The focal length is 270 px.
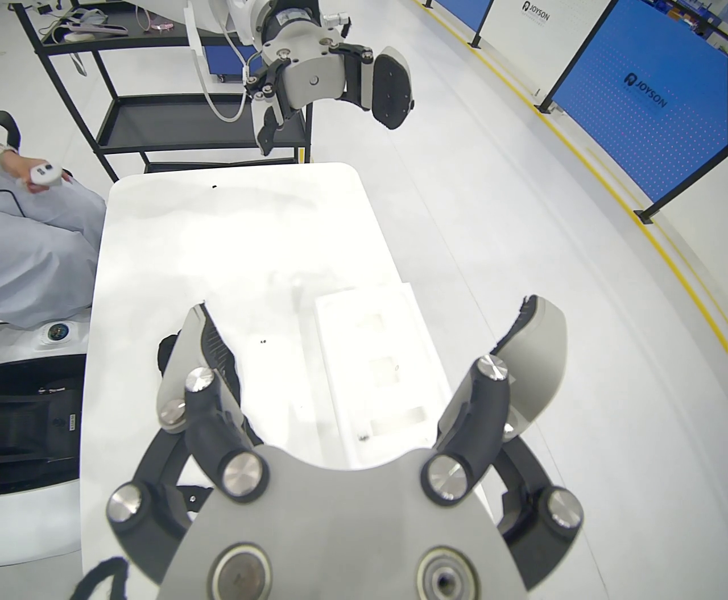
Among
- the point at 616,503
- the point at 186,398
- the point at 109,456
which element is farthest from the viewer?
the point at 616,503

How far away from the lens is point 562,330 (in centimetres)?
8.2

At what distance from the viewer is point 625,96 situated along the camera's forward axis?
174.4cm

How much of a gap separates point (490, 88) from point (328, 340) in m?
2.99

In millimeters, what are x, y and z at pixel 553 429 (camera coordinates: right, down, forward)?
(841, 596, 1081)

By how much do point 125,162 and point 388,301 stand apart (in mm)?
1620

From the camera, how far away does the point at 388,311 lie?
0.52 metres

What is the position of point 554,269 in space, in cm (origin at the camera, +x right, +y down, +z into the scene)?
(113.3, -10.6, 147.4)

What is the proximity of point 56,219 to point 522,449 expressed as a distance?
99.0cm

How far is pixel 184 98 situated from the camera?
103.4 centimetres

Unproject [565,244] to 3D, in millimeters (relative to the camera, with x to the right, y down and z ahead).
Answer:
(1289, -267, 1581)

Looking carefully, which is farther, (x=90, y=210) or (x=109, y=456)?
(x=90, y=210)

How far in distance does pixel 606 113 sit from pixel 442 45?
5.626 ft

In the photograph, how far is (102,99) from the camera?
1476 mm

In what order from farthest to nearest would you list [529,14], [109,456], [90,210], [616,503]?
[529,14]
[616,503]
[90,210]
[109,456]

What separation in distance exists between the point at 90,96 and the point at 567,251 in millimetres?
3012

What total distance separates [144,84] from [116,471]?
2.17 m

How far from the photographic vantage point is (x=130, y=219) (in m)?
0.55

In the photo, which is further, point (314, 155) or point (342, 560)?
point (314, 155)

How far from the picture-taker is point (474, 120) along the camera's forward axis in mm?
2035

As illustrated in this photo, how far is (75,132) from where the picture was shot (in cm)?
133.7

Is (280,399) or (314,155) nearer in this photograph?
(280,399)

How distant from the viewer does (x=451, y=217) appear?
1.51 metres
